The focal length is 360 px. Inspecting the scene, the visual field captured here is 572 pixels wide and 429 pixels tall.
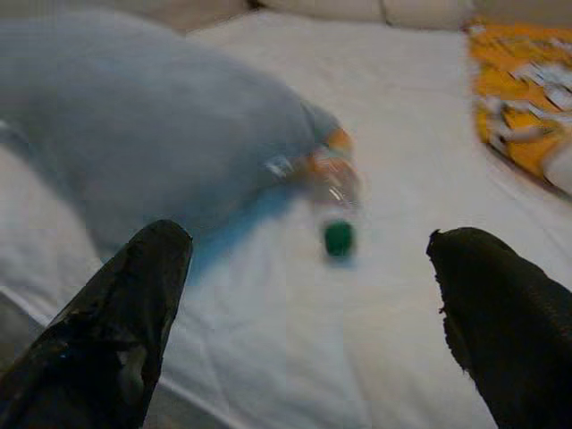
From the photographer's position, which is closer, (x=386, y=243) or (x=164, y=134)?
(x=164, y=134)

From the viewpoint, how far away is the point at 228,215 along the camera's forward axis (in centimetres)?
34.0

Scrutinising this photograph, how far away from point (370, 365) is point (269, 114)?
0.238 meters

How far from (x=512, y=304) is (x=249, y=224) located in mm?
324

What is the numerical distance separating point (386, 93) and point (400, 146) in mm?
211

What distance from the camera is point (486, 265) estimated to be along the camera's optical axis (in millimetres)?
77

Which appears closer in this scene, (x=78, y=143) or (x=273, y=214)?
(x=78, y=143)

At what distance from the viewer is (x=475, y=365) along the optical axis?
80 mm

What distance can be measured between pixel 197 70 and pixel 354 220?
221mm

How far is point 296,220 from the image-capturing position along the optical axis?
38.9 cm

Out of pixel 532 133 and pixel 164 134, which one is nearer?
pixel 164 134

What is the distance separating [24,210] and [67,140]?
0.491ft

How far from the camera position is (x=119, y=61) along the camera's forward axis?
1.087ft

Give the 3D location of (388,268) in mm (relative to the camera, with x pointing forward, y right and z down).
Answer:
(350, 99, 56)

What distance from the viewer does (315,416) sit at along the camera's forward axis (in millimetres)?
290

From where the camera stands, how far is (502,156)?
518 millimetres

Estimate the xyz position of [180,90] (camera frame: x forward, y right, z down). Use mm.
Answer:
(314, -91, -104)

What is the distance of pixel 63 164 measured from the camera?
1.028 feet

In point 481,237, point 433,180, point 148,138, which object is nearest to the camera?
point 481,237

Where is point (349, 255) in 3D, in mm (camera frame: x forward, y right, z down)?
(360, 63, 44)

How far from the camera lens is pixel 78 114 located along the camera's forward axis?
1.013 feet

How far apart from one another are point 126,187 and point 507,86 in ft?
2.354

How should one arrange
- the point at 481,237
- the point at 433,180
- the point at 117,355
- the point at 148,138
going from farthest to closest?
the point at 433,180 → the point at 148,138 → the point at 481,237 → the point at 117,355
